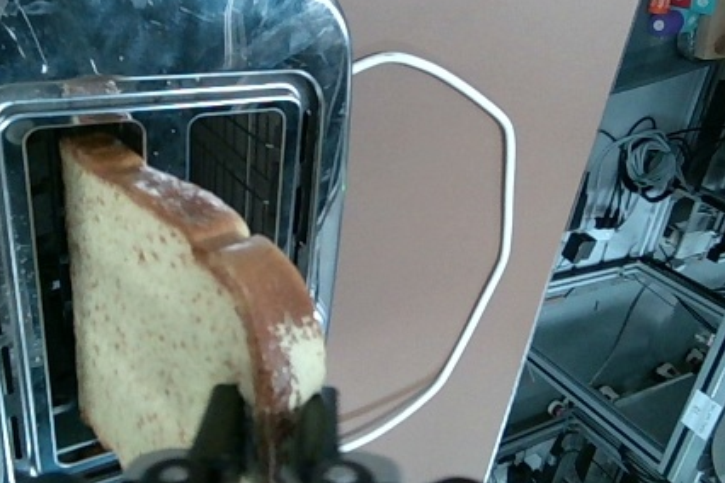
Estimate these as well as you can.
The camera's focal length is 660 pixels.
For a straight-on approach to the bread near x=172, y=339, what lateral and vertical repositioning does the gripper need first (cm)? Needs 2.9cm left and 1.6cm up to point at the bread near x=172, y=339.
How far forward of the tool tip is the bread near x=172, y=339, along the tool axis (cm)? Still 1.8cm.
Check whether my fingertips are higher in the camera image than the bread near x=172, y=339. No.
